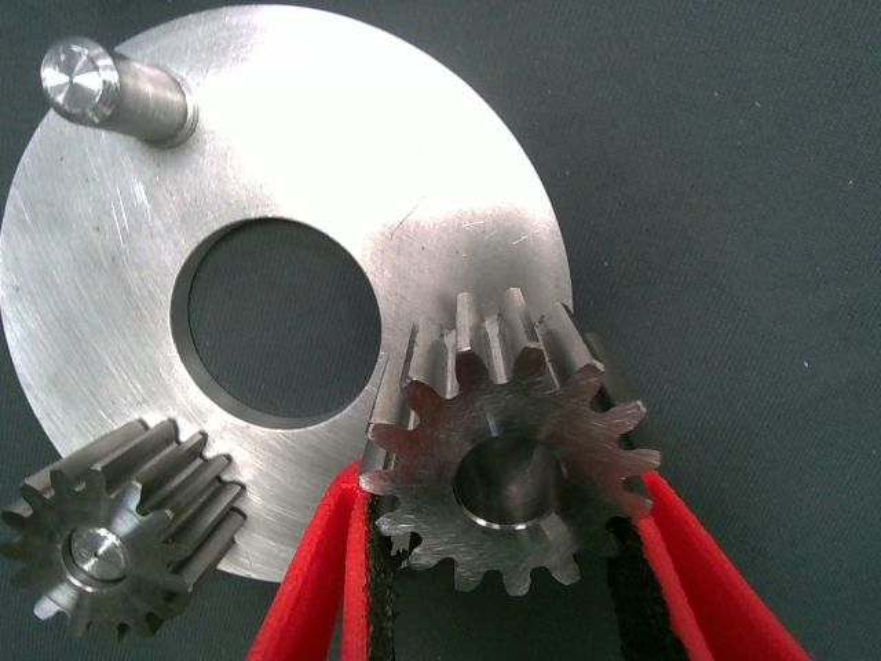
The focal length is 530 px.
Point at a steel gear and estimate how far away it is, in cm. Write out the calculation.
Pixel: (124, 522)
Edges: (81, 450), (172, 615)
Size in the image = √((172 - 81)² + (615 - 450)²) = 188 px
Actual size ≈ 4.0 cm
Depth = focal length · actual size / size in the image = 530 · 4.0 / 188 = 11.3 cm
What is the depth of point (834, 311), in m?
0.12
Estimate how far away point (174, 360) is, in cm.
12.9
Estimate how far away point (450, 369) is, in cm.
7.6
